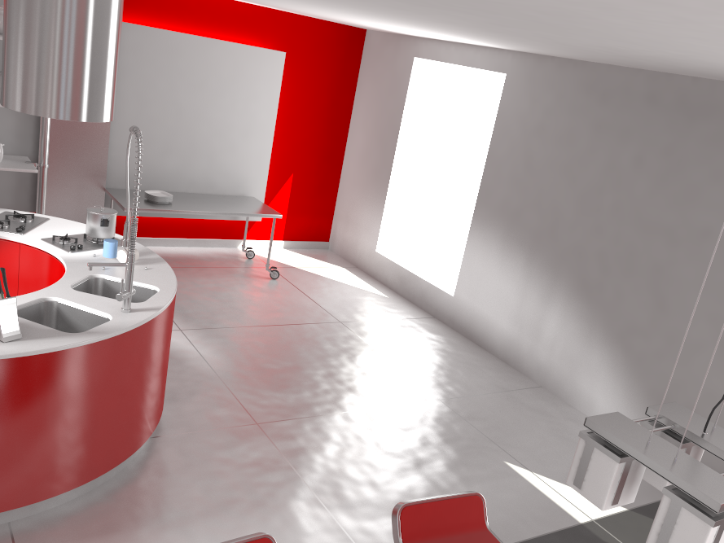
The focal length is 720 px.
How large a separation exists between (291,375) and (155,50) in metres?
3.48

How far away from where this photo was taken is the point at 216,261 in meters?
7.61

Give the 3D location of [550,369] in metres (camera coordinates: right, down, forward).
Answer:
(1.56, 0.81, 5.94)

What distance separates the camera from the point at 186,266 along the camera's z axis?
7.28 meters

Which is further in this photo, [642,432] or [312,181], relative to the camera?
[312,181]

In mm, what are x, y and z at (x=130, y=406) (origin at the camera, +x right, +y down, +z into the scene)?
(-1187, 694, 3700)

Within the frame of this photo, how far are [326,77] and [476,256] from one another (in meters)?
2.88

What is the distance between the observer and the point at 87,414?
342 cm

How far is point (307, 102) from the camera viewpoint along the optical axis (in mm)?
8112

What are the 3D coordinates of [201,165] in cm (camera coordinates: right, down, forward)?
(-164, -108, 740)

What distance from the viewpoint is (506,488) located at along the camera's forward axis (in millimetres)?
4390

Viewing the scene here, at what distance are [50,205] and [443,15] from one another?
4.43 meters

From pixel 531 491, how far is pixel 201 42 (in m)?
5.09

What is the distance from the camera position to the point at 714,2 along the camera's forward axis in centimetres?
176

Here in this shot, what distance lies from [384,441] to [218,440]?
1.07 metres

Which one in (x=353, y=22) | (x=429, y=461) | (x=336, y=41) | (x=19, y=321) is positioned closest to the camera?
(x=19, y=321)

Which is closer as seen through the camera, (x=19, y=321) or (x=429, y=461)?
(x=19, y=321)

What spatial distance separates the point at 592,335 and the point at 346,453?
7.54 ft

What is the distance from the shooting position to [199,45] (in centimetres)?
699

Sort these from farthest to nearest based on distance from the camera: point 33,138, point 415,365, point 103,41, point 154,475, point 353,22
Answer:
point 353,22, point 33,138, point 415,365, point 103,41, point 154,475

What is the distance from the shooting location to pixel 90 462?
3.53 meters

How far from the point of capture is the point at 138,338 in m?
3.61

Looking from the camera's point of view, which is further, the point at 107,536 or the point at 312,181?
the point at 312,181
